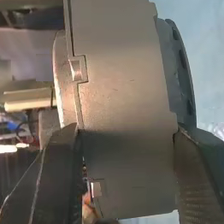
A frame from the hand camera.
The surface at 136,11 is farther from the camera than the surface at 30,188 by 3 centimetres.
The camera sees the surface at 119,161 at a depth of 9 centimetres.
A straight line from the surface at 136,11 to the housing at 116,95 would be 3 centimetres long.
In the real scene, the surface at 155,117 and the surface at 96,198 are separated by 3 centimetres, point to point.
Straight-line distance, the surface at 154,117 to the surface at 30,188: 4 centimetres.
